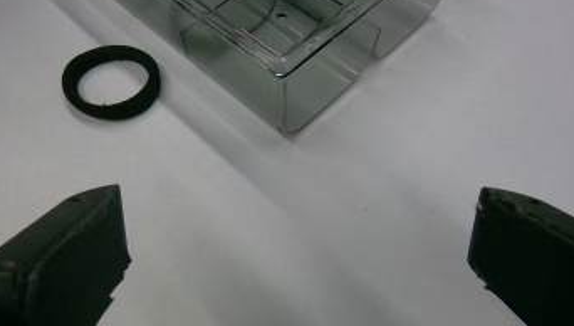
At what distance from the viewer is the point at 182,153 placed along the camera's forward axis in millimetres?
159

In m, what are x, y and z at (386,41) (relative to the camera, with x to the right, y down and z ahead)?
(0.047, -0.057, 0.177)

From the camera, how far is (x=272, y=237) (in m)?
0.142

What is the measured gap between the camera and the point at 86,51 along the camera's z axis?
18.9cm

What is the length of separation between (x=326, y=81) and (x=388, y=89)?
43 millimetres

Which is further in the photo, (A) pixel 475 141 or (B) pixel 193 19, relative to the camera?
(A) pixel 475 141

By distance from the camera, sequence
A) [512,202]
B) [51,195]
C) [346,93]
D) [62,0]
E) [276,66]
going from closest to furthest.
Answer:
[512,202] < [276,66] < [51,195] < [346,93] < [62,0]

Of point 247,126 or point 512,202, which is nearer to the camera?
point 512,202

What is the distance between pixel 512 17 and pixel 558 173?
9.5cm

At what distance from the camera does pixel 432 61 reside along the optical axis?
7.44 inches

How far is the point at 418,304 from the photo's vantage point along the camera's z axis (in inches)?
5.17

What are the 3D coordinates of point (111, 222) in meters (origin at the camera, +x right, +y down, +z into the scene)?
(-0.036, 0.012, 0.073)

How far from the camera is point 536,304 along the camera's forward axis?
0.258 feet

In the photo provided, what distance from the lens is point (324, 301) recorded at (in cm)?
13.1

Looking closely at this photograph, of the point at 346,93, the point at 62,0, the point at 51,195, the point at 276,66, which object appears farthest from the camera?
the point at 62,0

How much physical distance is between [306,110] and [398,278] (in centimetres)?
7.6

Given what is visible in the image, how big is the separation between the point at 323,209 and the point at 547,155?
10.2cm

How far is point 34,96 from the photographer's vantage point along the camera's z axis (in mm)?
174

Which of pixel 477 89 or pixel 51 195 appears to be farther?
pixel 477 89

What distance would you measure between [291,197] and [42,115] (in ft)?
0.412

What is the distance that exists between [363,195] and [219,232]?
61 mm

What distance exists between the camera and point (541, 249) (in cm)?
7.7

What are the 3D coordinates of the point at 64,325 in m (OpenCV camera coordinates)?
(-0.038, 0.027, 0.058)
